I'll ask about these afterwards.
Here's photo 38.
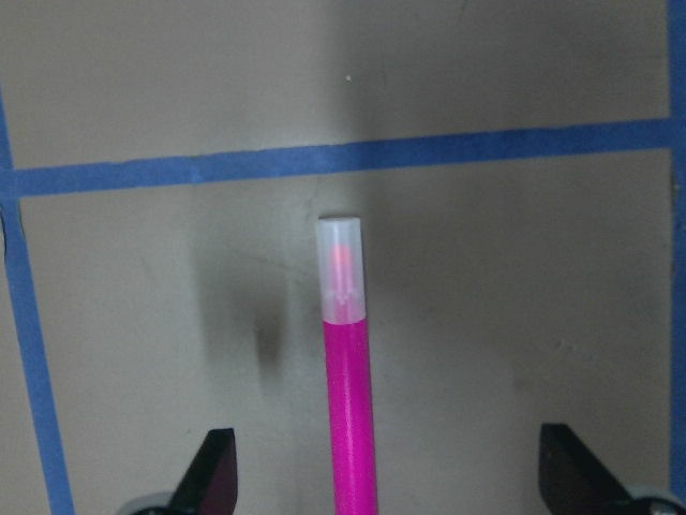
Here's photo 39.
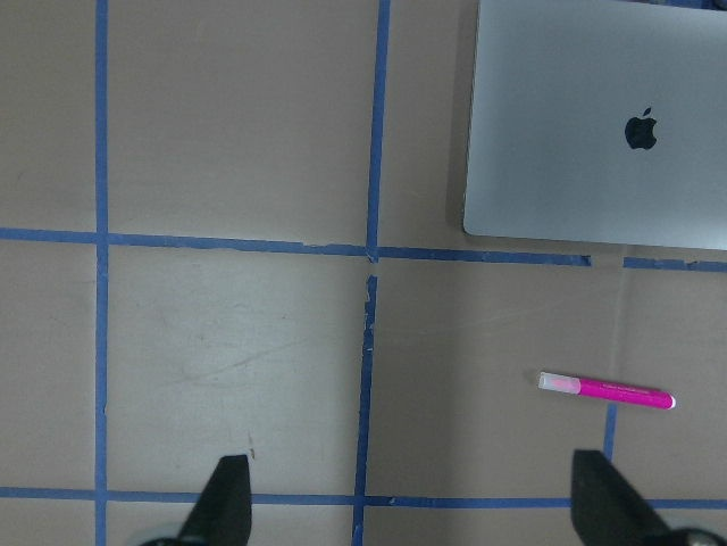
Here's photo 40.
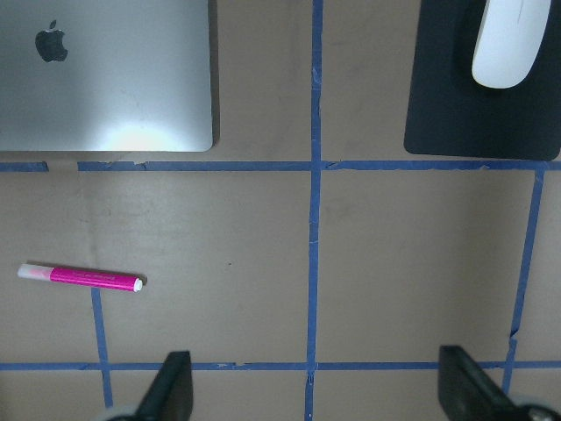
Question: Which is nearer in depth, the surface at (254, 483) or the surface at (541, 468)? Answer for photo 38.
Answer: It looks like the surface at (541, 468) is nearer.

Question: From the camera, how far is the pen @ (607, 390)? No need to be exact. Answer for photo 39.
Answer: Approximately 0.50m.

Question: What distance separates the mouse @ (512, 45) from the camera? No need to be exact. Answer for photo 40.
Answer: I'd estimate 0.39m.

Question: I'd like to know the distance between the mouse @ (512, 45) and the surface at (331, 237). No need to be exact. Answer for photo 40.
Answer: Estimated: 0.26m.

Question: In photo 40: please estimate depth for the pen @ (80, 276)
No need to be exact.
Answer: Around 0.45m.

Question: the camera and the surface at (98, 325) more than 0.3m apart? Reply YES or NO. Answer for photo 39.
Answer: YES

